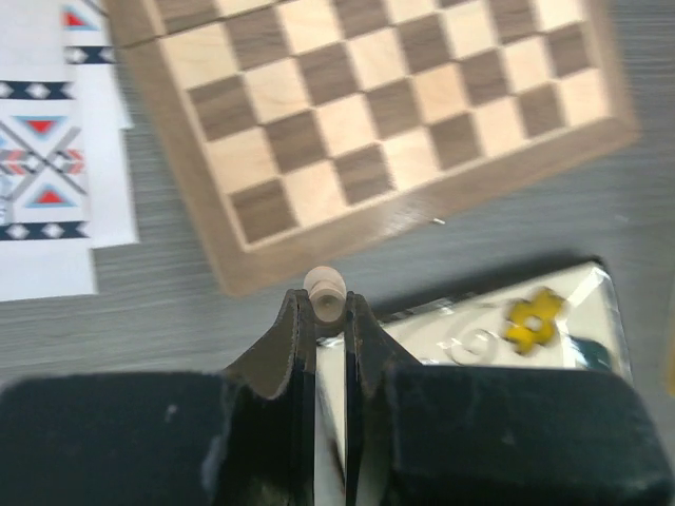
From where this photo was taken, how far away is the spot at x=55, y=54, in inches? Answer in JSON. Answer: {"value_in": 8.9}
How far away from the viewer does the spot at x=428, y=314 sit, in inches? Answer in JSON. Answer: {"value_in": 10.1}
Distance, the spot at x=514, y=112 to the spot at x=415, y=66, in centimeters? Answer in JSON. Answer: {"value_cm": 6.9}
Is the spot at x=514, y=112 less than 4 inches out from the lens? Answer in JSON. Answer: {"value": false}
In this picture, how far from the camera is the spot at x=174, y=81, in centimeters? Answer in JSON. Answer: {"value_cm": 21.8}
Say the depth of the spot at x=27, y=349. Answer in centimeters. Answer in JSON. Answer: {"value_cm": 23.6}
